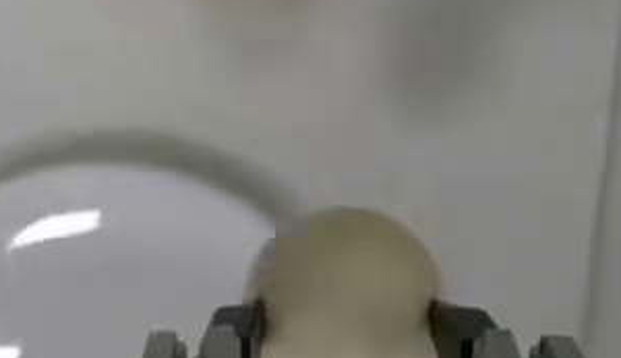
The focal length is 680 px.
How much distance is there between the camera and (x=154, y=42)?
17.15 inches

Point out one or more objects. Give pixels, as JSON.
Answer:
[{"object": "baozi", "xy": [346, 290]}]

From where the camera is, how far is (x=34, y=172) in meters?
0.399

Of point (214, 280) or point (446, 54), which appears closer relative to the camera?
point (214, 280)

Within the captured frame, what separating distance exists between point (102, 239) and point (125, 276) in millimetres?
27

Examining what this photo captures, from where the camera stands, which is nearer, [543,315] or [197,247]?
[197,247]

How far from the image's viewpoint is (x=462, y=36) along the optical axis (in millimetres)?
483

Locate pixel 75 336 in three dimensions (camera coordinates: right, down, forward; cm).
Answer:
(-14.3, 9.5, 41.5)

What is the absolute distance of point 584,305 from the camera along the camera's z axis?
1.621ft

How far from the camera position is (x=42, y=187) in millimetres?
401

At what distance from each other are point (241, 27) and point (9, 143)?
16.3 cm

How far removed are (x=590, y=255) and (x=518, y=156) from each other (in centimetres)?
9.2

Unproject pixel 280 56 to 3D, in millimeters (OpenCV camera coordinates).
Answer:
(-20, -82, 454)

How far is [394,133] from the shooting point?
469mm

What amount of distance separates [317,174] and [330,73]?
0.229 feet

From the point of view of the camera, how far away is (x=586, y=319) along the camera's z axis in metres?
0.493

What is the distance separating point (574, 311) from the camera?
49.2 centimetres
